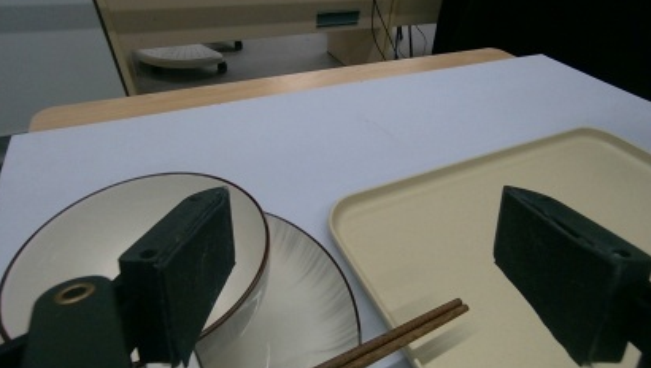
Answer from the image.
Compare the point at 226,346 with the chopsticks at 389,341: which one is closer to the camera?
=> point at 226,346
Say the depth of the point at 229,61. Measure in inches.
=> 72.6
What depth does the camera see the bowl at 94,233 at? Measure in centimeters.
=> 18.6
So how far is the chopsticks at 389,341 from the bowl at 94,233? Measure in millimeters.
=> 167
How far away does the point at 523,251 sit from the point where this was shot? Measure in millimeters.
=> 85
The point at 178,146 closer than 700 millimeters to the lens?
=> Yes.
